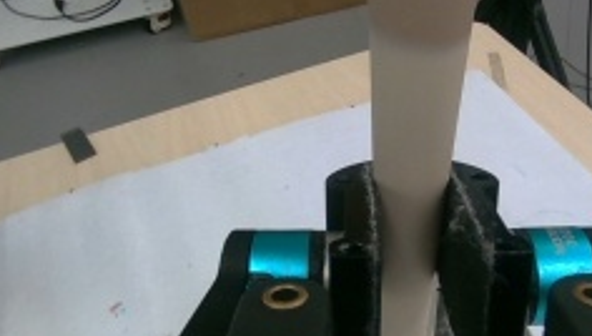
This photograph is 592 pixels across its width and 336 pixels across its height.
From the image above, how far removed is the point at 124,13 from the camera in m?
1.94

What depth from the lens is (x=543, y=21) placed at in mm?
1290

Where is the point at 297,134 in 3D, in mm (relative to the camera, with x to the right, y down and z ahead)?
(2, -30, 486)

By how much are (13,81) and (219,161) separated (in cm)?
166.3

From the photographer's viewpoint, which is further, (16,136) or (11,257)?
(16,136)

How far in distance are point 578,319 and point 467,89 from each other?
0.47 m

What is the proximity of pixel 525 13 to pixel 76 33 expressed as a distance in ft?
5.09

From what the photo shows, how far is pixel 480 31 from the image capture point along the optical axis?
0.60m

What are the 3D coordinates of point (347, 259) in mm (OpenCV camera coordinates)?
(7, 13, 77)

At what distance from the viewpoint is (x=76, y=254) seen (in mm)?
418

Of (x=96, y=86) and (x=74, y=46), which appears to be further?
(x=74, y=46)

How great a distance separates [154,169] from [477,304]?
16.71 inches

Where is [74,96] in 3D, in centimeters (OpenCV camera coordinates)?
(-68.2, -22.0, 177.6)

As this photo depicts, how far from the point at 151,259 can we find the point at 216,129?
162mm

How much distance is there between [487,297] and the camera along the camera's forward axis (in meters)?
0.07

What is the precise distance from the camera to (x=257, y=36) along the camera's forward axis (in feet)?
6.29

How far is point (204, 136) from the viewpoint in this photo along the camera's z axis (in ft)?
1.71

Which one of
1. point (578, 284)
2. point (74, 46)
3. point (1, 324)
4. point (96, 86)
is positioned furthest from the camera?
point (74, 46)

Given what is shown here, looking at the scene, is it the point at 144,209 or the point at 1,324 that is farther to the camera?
the point at 144,209

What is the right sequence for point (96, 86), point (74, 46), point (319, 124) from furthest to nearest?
point (74, 46), point (96, 86), point (319, 124)

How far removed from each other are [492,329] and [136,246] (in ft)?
1.22

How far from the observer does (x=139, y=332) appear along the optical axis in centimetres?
36.0

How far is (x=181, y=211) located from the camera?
1.428 feet
